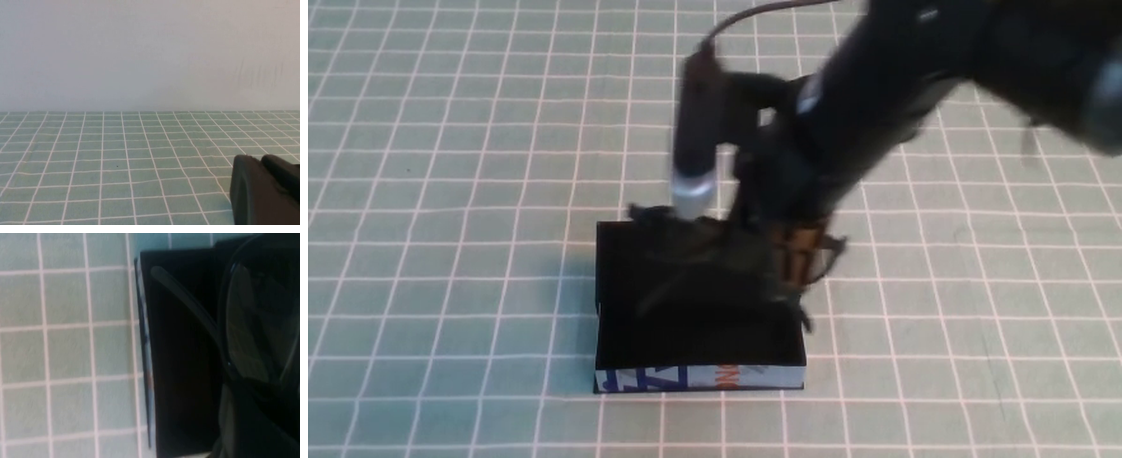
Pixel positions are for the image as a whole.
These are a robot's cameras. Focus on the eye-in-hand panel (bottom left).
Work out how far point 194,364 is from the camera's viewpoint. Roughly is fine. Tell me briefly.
Roughly 10 inches.
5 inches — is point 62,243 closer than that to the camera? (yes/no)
No.
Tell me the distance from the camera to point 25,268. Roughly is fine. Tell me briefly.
Somewhere near 11 inches.
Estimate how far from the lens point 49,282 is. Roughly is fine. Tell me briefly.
About 11 inches from the camera.
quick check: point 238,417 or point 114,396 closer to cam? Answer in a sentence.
Point 238,417 is nearer.
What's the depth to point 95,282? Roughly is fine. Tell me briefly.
11 inches.
